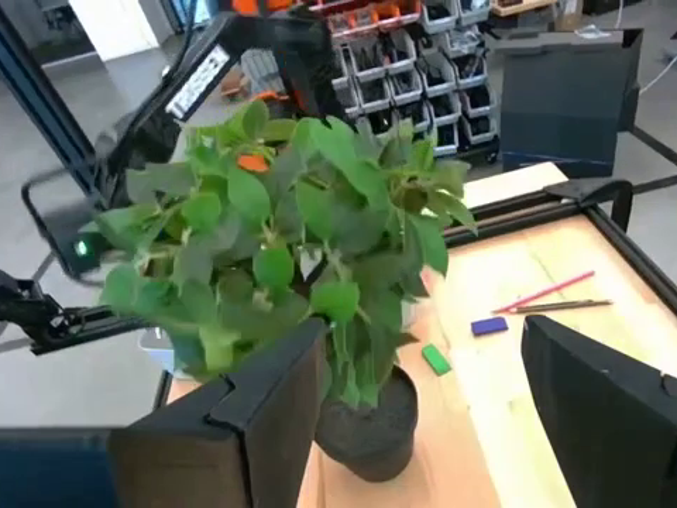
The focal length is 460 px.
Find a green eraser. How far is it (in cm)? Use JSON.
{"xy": [436, 359], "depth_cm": 62.3}
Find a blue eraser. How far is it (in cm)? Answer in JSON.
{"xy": [488, 328], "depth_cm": 64.3}
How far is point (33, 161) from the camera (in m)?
3.976
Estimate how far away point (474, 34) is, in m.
2.120
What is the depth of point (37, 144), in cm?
428.7
